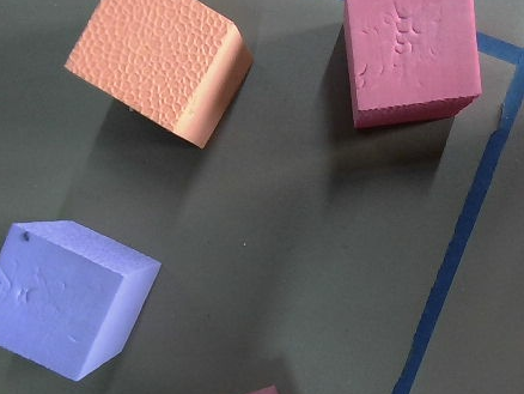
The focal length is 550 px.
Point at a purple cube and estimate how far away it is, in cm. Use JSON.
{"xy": [64, 297], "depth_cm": 27.4}
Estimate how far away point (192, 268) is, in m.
0.33
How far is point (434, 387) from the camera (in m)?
0.34
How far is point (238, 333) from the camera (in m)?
0.33
